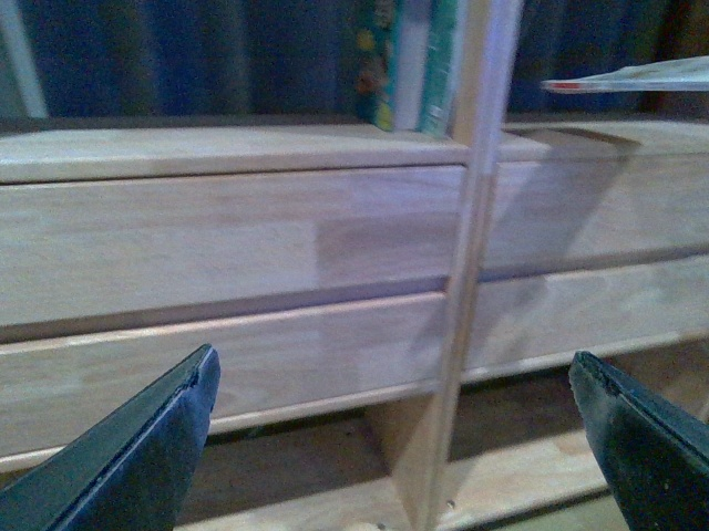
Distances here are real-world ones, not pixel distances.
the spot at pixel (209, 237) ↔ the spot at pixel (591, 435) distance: 38 centimetres.
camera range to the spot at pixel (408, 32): 48 centimetres.
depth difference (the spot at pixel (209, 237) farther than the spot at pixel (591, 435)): 33 centimetres.
